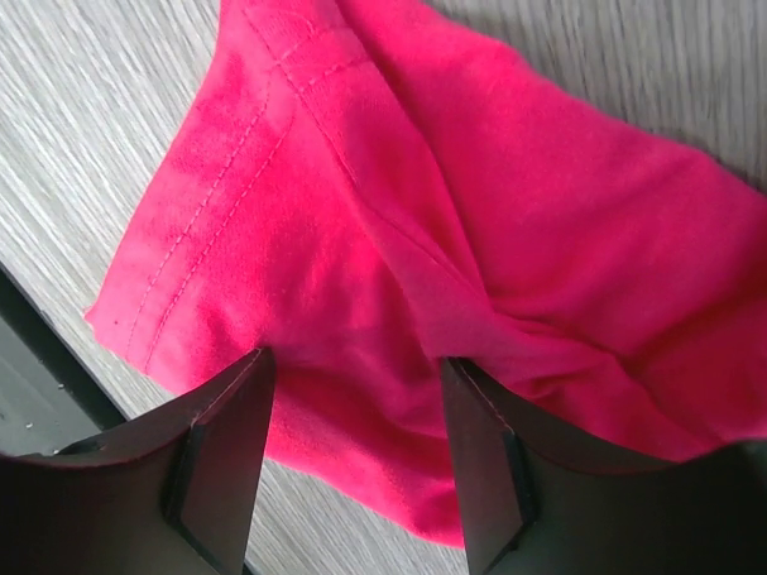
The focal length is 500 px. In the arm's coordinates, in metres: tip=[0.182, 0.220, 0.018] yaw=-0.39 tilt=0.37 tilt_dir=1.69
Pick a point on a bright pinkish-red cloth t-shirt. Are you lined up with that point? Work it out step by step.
Bright pinkish-red cloth t-shirt: at (378, 201)
Spot straight below the gripper: (355, 362)
Error right in the picture ≈ 0.007 m
Error up in the picture ≈ 0.054 m
Picture right, in the arm's axes = (cos(yaw), sin(yaw)) = (cos(-0.39), sin(-0.39)) = (0.925, -0.380)
Picture up, in the arm's axes = (-sin(yaw), cos(yaw)) = (0.380, 0.925)
Move = error right · picture right + error up · picture up = 0.007 · (0.925, -0.380) + 0.054 · (0.380, 0.925) = (0.027, 0.047) m
Goal = tip + move = (0.182, 0.220) + (0.027, 0.047) = (0.209, 0.267) m
Distance to move = √(0.027² + 0.047²) = 0.054 m
Lined up (within 0.02 m)? 0.054 ≥ 0.02, so no
